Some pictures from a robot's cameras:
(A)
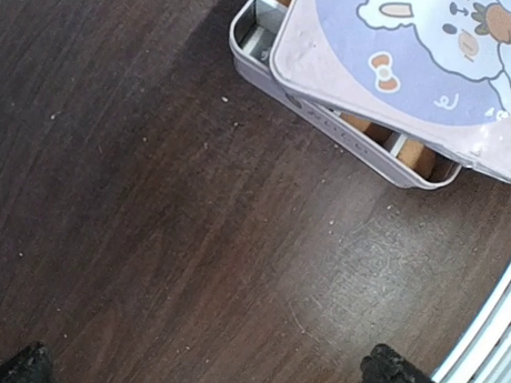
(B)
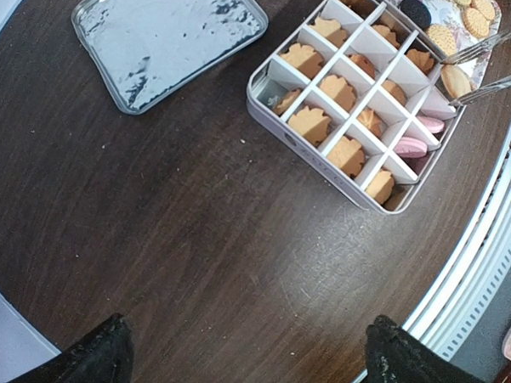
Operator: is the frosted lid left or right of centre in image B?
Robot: left
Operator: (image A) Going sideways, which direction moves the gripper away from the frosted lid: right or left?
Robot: left
